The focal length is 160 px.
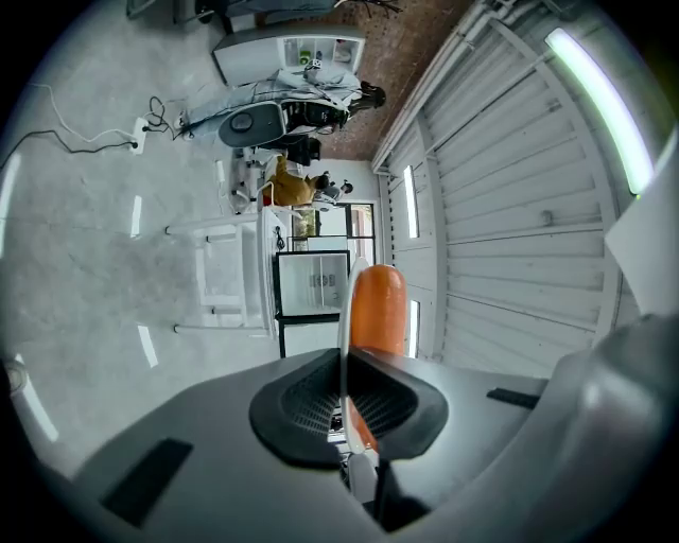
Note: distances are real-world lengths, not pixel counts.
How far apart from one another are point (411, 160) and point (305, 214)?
2.653m

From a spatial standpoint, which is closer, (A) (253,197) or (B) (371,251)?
(A) (253,197)

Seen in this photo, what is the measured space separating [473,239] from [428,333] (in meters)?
1.699

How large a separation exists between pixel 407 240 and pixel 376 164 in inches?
76.94

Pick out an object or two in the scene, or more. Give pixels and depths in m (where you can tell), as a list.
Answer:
- plate [344, 319]
- food [378, 308]: 0.111 m

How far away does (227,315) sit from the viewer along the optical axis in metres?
1.434

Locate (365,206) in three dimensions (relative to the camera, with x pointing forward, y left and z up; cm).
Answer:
(389.5, -63.0, 166.1)

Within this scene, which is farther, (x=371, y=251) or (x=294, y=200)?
(x=371, y=251)

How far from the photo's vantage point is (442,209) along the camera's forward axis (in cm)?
196.3

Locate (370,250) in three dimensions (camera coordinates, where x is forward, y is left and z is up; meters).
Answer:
(4.034, -0.768, 0.522)

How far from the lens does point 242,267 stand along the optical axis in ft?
2.974

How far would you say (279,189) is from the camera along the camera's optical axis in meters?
1.736

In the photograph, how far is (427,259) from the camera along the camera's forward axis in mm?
2501

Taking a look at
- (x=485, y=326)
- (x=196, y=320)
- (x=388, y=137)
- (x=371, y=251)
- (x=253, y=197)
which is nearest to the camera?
(x=196, y=320)

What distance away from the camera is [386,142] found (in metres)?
2.613

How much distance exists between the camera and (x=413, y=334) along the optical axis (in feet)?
7.708

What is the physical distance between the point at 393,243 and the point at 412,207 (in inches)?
62.24

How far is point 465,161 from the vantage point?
146.2cm
